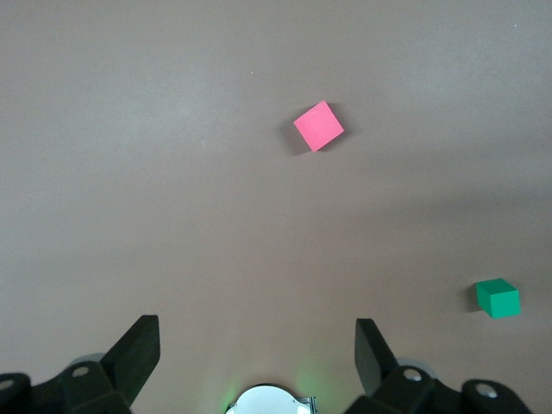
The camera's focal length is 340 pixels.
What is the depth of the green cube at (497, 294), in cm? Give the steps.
Real size: about 6.6 cm
Opposite edges: (495, 280), (501, 316)
Apparent size = sqrt((501 - 495)^2 + (316 - 280)^2) = 36 px
Distance from the camera = focal length * real size / apparent size = 340 * 6.6 / 36 = 62.3 cm
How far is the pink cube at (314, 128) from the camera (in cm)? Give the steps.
Real size: about 5.8 cm
Opposite edges: (303, 136), (334, 115)
Apparent size = sqrt((334 - 303)^2 + (136 - 115)^2) = 37 px
Distance from the camera = focal length * real size / apparent size = 340 * 5.8 / 37 = 53.3 cm
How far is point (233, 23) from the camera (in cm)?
55.9
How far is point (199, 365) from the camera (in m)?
0.722
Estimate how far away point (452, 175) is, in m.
0.597
